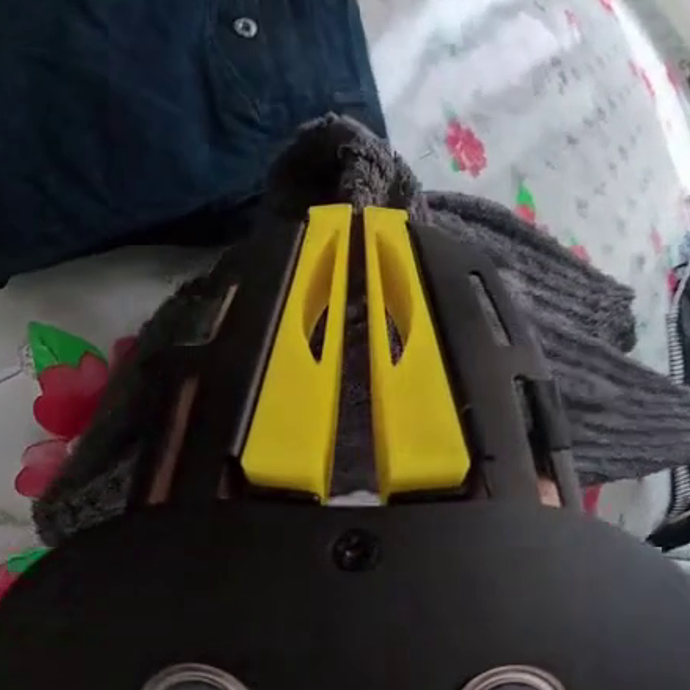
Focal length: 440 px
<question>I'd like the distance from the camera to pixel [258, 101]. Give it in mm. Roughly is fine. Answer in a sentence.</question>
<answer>The distance from the camera to pixel [258, 101] comes out to 321 mm.</answer>
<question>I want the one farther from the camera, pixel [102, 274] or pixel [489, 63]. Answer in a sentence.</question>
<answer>In terms of distance to the camera, between pixel [102, 274] and pixel [489, 63] the larger belongs to pixel [489, 63].</answer>
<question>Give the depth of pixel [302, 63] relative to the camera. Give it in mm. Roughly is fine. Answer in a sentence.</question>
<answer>The depth at pixel [302, 63] is 347 mm.</answer>
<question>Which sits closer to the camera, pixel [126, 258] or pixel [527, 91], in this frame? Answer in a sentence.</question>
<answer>Looking at pixel [126, 258] and pixel [527, 91], the camera sits closer to pixel [126, 258].</answer>
